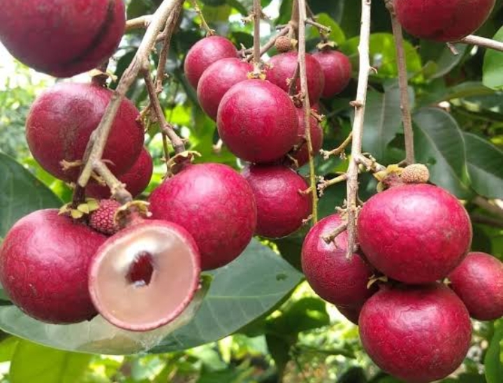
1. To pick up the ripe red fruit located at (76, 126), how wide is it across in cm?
approximately 2.9 cm
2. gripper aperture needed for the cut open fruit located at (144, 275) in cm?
approximately 2.5 cm
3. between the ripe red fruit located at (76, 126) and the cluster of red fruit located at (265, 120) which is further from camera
the cluster of red fruit
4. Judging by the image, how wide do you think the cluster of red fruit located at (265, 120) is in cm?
approximately 6.0 cm
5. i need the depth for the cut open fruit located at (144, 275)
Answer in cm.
approximately 22.3 cm
